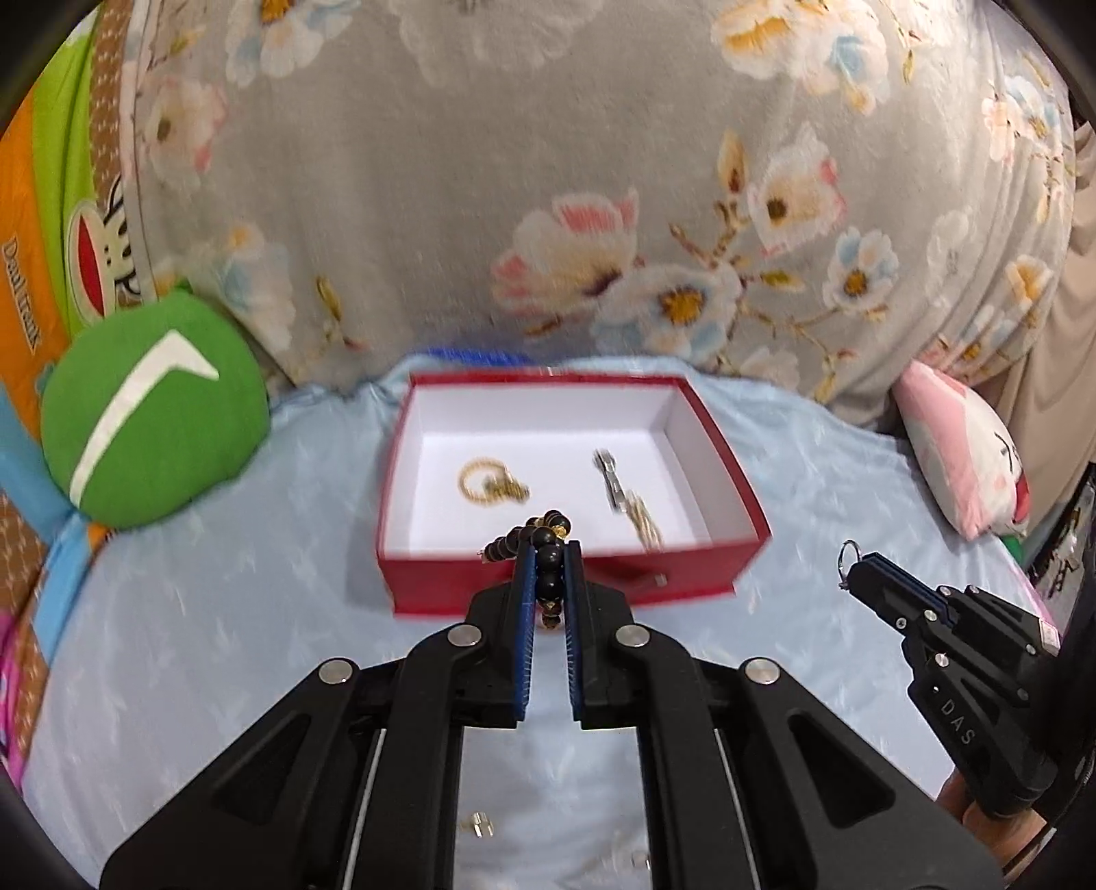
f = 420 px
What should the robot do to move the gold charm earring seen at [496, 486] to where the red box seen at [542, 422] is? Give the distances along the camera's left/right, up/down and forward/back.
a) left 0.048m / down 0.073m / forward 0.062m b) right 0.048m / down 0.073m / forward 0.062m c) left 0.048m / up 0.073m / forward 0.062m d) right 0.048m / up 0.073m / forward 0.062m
d
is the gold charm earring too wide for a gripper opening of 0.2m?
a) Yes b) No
b
